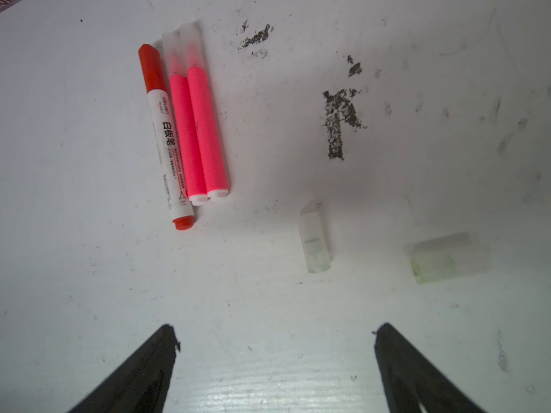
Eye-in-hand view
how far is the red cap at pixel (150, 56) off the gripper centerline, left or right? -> 10.0 cm left
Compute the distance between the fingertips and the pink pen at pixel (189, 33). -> 21.5 cm
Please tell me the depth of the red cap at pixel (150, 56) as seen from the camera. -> 18.8 cm
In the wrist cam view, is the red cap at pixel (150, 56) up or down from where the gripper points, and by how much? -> 10.2 cm up
